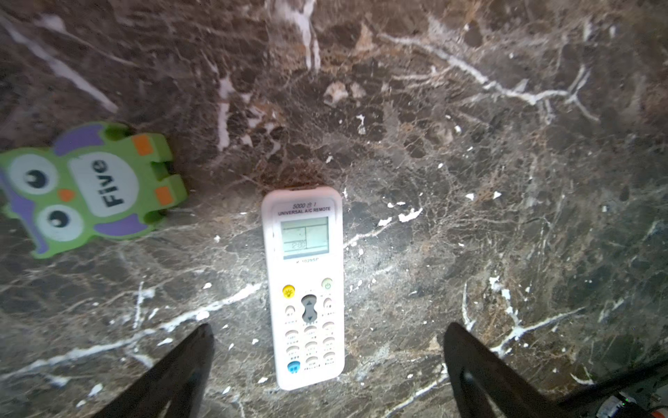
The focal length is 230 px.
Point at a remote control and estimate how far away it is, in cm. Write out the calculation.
Pixel: (305, 289)
Endpoints: (300, 189), (314, 383)
Size in pixels = √((314 − 300)² + (383 − 189)²) = 195 px
Physical size ≈ 13.3 cm
Distance from the camera = focal length × physical size / size in pixels = 230 × 13.3 / 195 = 15.7 cm
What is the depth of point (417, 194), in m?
0.18
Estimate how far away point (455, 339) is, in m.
0.09
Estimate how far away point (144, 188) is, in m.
0.12
